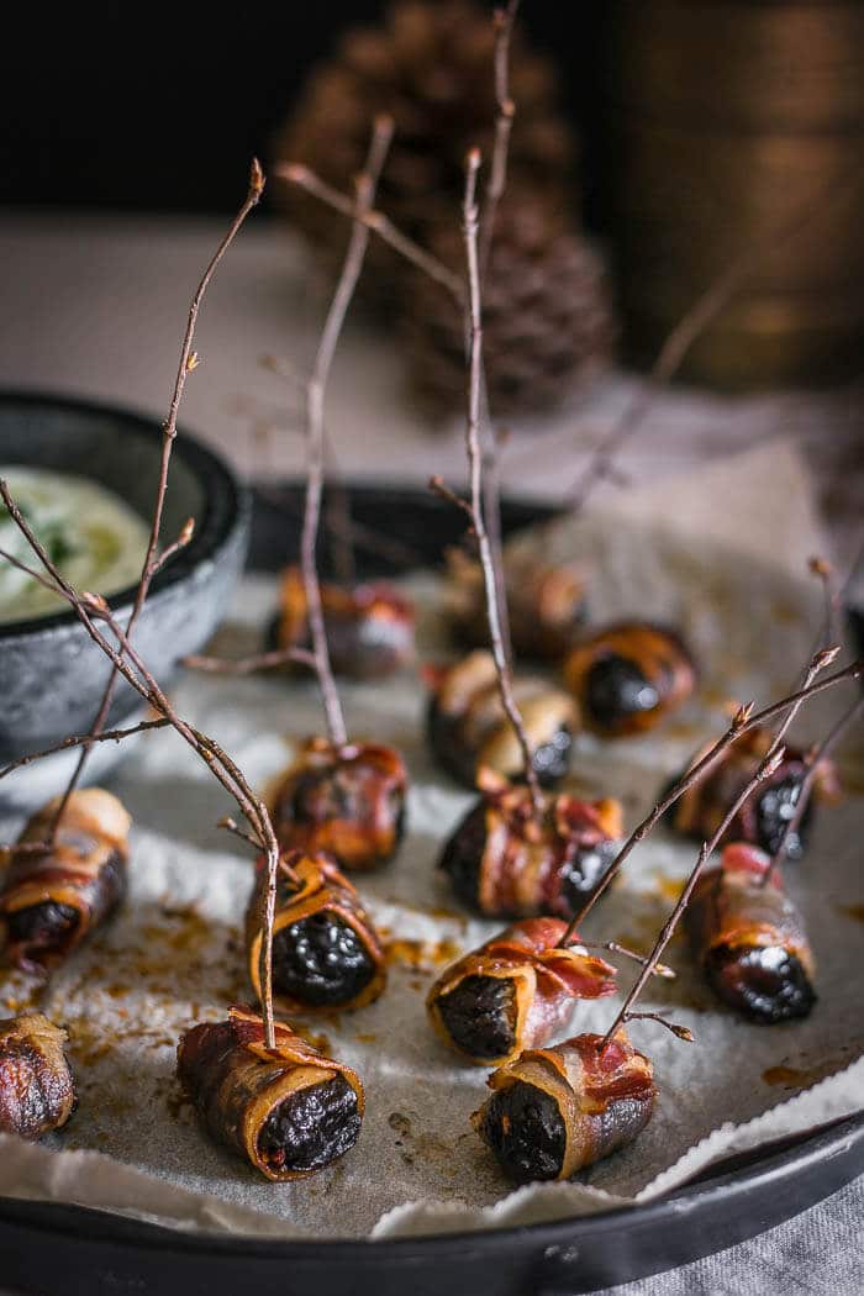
<question>distance camera pixel 807,8
(A) 172cm
(B) 110cm
(C) 45cm
(D) 70cm</question>
<answer>(D) 70cm</answer>
<question>Let me know the depth of the pine cone at pixel 516,316.
(A) 46cm
(B) 28cm
(C) 75cm
(D) 17cm</question>
<answer>(C) 75cm</answer>
<question>what is distance between the twig skewer at pixel 164,464 and the pine cone at pixel 516,316
(A) 18cm
(B) 67cm
(C) 34cm</question>
<answer>(C) 34cm</answer>
<question>Estimate the camera's range to the bacon-wrapped prune at pixel 269,1095.
(A) 21cm
(B) 43cm
(C) 11cm</question>
<answer>(B) 43cm</answer>
